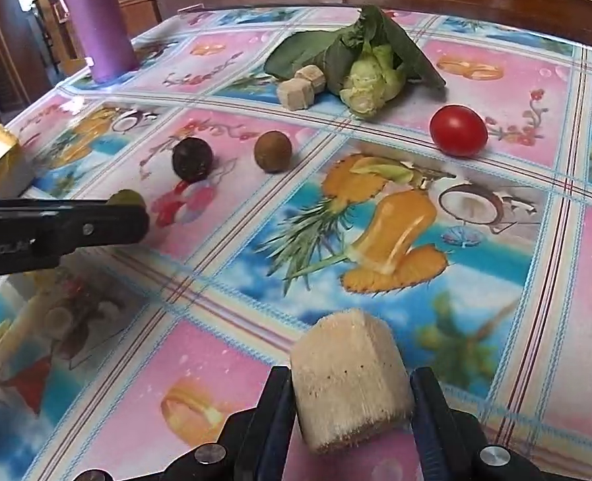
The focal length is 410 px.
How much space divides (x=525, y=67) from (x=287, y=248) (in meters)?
0.240

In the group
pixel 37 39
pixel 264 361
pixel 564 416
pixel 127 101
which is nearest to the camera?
pixel 564 416

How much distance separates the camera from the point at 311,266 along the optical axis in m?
0.177

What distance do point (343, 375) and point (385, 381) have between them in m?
0.011

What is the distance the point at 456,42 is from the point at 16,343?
0.383 meters

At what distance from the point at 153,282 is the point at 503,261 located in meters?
0.162

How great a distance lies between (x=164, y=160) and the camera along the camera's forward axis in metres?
0.266

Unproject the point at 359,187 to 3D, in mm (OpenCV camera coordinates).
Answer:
(33, -28, 210)

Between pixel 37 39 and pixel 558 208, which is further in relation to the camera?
pixel 37 39

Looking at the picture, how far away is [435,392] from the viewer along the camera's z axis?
0.297 feet

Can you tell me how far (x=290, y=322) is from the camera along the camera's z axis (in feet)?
0.522

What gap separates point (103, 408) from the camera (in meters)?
0.145

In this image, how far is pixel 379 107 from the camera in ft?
0.798

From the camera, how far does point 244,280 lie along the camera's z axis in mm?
178

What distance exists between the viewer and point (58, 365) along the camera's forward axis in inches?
6.43

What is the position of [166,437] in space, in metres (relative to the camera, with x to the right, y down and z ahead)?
(-0.050, 0.071, 0.133)

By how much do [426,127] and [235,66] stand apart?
0.710ft

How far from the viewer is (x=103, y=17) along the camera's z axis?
1.290ft

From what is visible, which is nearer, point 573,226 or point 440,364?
point 440,364

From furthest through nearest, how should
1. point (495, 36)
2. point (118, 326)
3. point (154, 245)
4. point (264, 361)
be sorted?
point (495, 36) → point (154, 245) → point (118, 326) → point (264, 361)

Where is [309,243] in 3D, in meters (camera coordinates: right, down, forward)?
(0.006, 0.001, 0.186)

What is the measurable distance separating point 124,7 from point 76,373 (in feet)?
5.400

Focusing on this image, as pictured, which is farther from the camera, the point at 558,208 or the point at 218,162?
the point at 218,162
